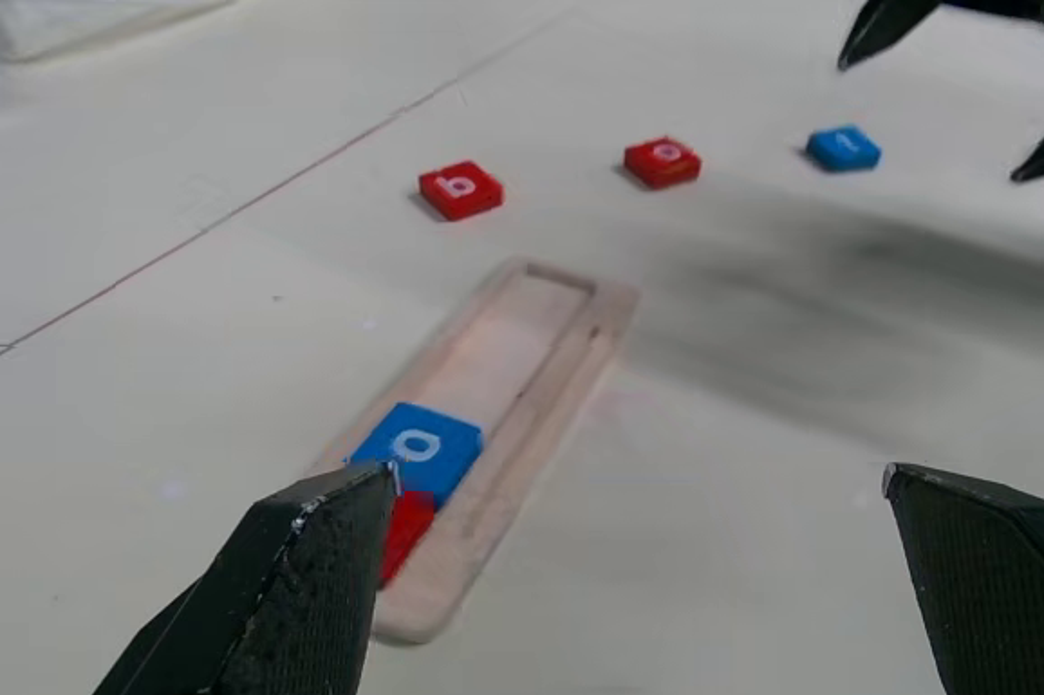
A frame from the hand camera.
Input: I need the width of the blue block. Measure in millimeters.
Output: Approx. 44 mm
